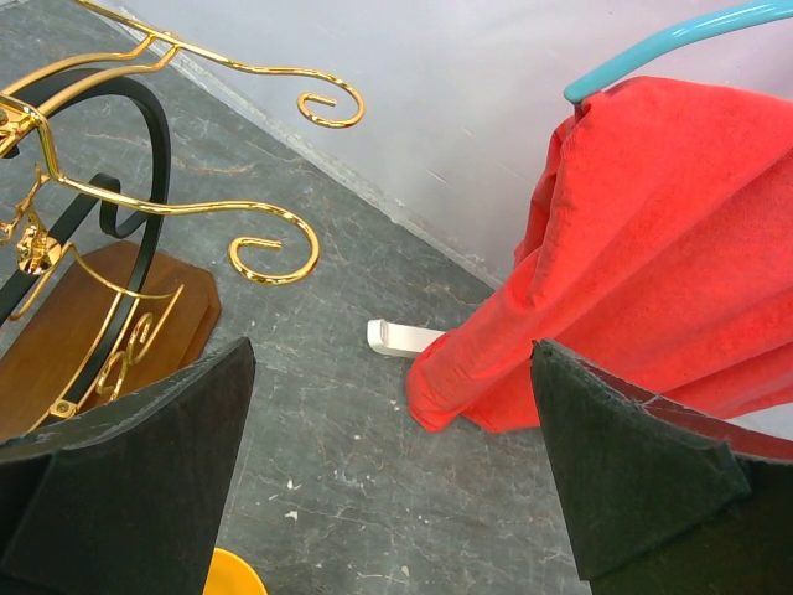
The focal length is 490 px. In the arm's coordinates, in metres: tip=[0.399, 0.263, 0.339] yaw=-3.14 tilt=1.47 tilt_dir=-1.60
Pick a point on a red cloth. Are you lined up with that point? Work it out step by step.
Red cloth: pixel (653, 263)
Going straight down, the gripper lands at: (259, 516)
Gap right in the image: about 0.193 m
Gap up in the image: about 0.118 m
Image right, in the arm's axes = (cos(yaw), sin(yaw)) = (cos(-3.14), sin(-3.14)) = (-1.000, -0.002)
Image up, in the arm's axes = (-sin(yaw), cos(yaw)) = (0.002, -1.000)
Move = gap right * image right + gap up * image up = 0.193 * (-1.000, -0.002) + 0.118 * (0.002, -1.000) = (-0.193, -0.118) m
Target = tip + move = (0.399, 0.263) + (-0.193, -0.118) = (0.206, 0.145) m
Length of the move = sqrt((-0.193)^2 + (-0.118)^2) = 0.226 m
Lined up (within 0.02 m)? 0.226 >= 0.02, so no
